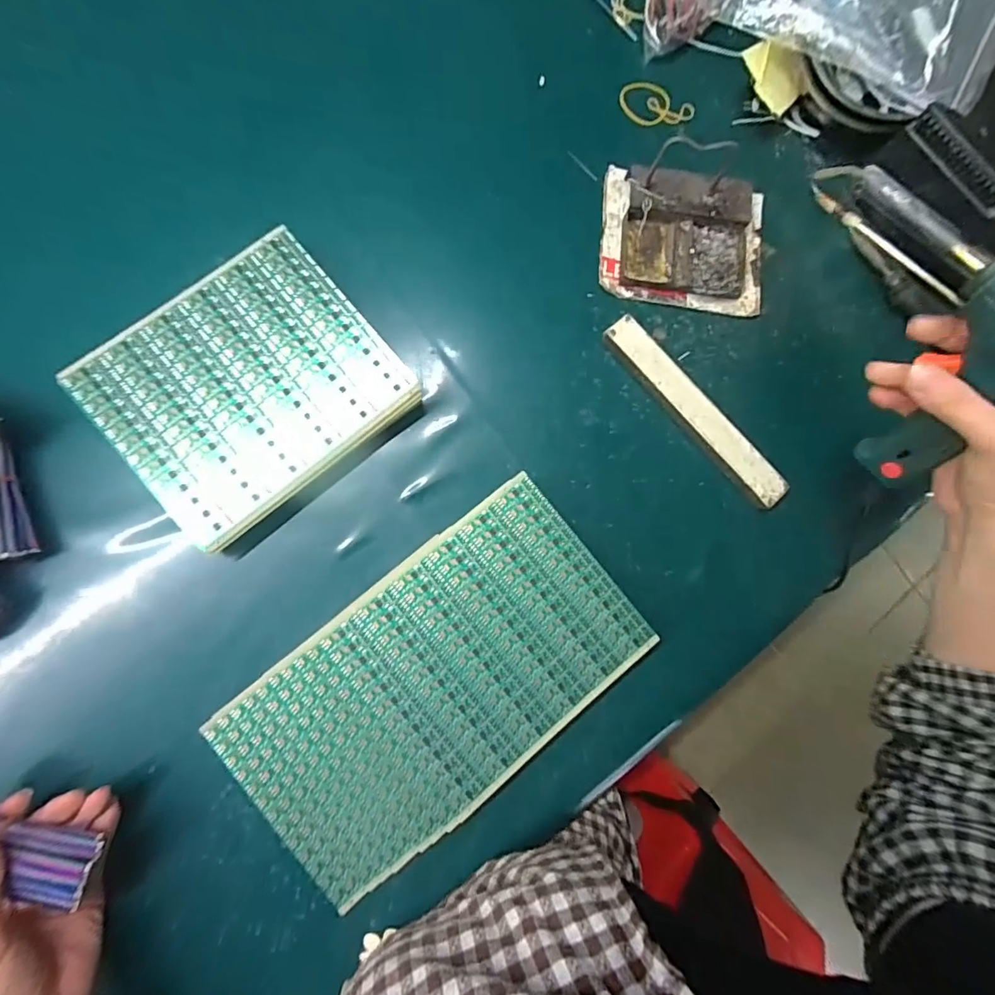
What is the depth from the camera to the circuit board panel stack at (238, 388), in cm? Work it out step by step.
Edges: (130, 469), (351, 303)
Actual size parallel to the image plane ~ 21.1 cm
Size in the image = sqrt((351 - 130)**2 + (469 - 303)**2) = 276 px
Focal length ~ 490 px
Distance from the camera = focal length * actual size / size in the image = 490 * 21.1 / 276 = 37.5 cm
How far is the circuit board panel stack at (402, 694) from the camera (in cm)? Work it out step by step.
Edges: (268, 825), (596, 560)
Actual size parallel to the image plane ~ 31.5 cm
Size in the image = sqrt((596 - 268)**2 + (825 - 560)**2) = 422 px
Distance from the camera = focal length * actual size / size in the image = 490 * 31.5 / 422 = 36.6 cm
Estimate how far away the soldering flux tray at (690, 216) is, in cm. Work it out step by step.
Edges: (686, 137), (686, 309)
Actual size parallel to the image plane ~ 15.3 cm
Size in the image = 309 - 137 = 172 px
Distance from the camera = focal length * actual size / size in the image = 490 * 15.3 / 172 = 43.6 cm
